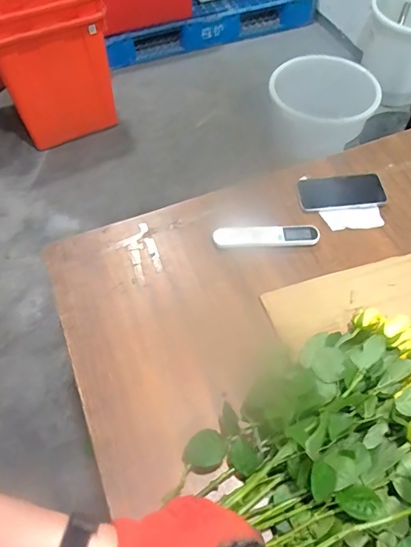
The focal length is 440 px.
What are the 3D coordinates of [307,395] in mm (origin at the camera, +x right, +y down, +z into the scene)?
(124, 149, 537)

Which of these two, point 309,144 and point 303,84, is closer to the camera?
point 309,144

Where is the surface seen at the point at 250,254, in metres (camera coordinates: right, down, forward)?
(0.076, -0.032, 0.743)

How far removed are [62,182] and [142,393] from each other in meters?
1.339

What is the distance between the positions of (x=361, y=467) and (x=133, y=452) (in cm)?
27.9

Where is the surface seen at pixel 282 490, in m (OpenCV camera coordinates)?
(0.091, 0.257, 0.519)

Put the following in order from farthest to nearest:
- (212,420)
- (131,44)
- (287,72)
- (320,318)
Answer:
1. (131,44)
2. (287,72)
3. (320,318)
4. (212,420)

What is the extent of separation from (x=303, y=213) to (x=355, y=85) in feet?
4.290

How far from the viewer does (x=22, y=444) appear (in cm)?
126.2

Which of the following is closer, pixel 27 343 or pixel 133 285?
pixel 133 285

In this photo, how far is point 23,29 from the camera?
154.5cm

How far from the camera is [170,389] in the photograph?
2.033 feet

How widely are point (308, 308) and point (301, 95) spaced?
146.3 cm

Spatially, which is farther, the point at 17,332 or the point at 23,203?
the point at 23,203

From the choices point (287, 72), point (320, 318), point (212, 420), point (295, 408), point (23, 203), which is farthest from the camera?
point (287, 72)

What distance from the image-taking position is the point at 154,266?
0.732 meters

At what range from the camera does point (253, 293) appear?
0.697 metres

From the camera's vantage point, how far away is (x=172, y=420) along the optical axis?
0.595 meters

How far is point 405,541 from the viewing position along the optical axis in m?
0.434

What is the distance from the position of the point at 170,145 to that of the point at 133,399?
148.4 cm

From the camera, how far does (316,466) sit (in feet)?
1.638

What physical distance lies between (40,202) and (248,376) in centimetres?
132.4

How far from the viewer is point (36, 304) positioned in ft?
4.850
